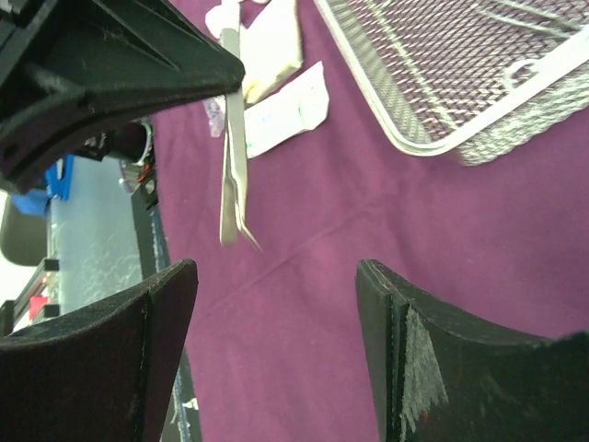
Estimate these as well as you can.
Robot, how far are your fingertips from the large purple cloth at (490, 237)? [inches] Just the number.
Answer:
5.7
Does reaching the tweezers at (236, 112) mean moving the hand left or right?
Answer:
left
